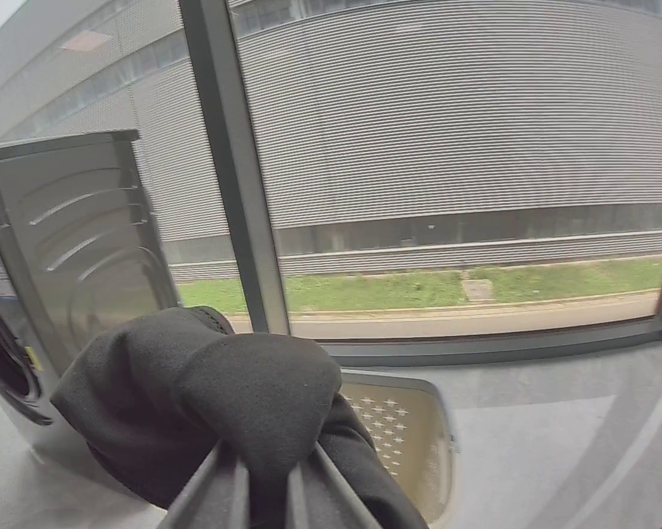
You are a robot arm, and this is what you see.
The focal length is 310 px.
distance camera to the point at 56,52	71 cm
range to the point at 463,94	71 cm
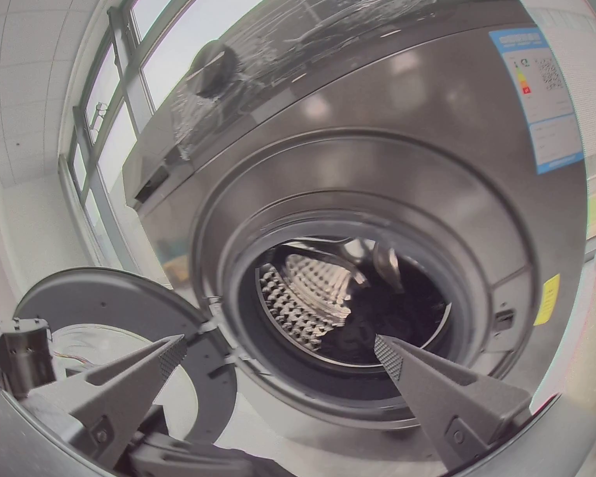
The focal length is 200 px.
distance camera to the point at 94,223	224 cm
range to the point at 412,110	12 cm
